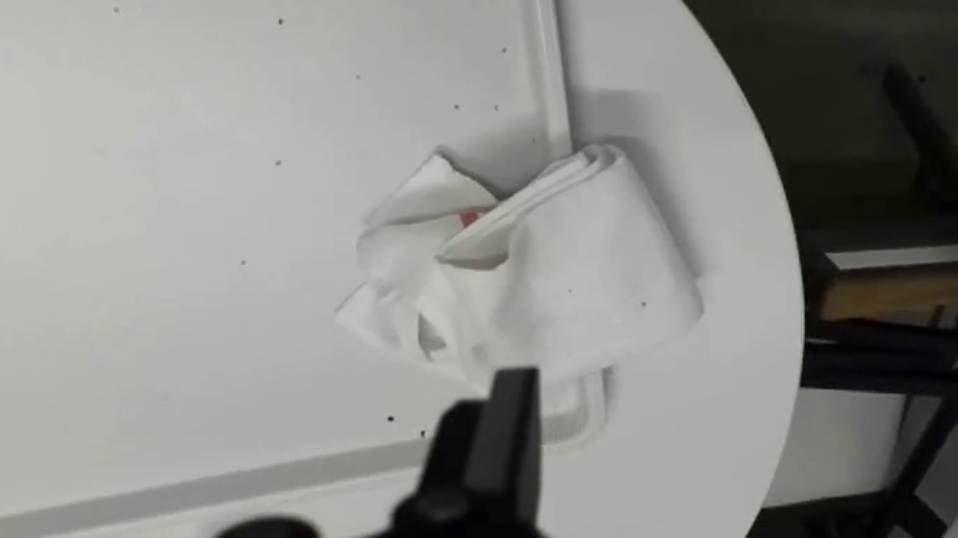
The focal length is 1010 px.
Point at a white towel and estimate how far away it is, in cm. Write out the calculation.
Location: (539, 280)
Edge pixels: (432, 155), (572, 384)
Apparent span = √((572 - 432)² + (384 - 155)²) = 268 px
Physical span ≈ 17.0 cm
Depth = focal length × physical span / apparent span = 1010 × 17.0 / 268 = 64.1 cm
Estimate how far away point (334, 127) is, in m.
0.582
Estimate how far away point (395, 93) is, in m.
0.578
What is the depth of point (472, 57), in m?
0.575
